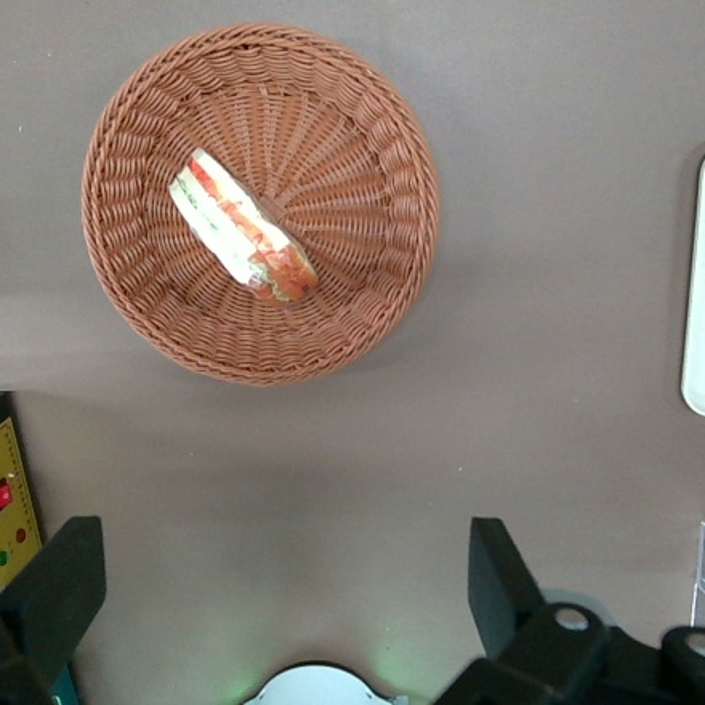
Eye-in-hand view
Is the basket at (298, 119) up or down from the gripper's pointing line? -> To aim directly at the basket at (298, 119), the end effector must shift, in its own frame, up.
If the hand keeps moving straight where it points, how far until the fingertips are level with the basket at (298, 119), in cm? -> Something like 40.0 centimetres.
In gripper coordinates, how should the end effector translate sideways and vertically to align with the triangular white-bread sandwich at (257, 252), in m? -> Shift 0.044 metres to the left and 0.059 metres up.
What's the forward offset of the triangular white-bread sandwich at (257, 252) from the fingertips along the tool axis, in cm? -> Roughly 30.1 centimetres ahead of the tips.
